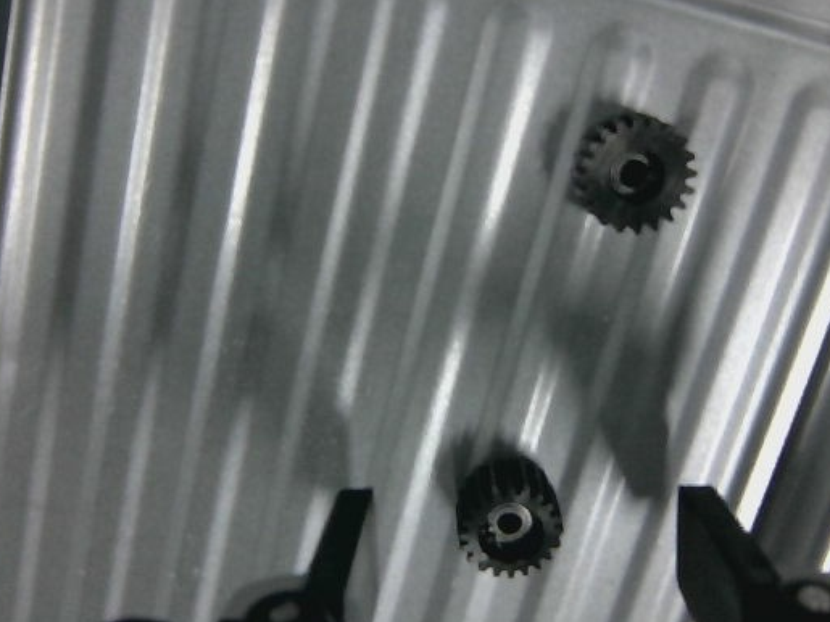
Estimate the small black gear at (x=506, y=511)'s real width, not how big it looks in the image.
2.1 cm
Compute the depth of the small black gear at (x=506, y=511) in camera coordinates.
15.5 cm
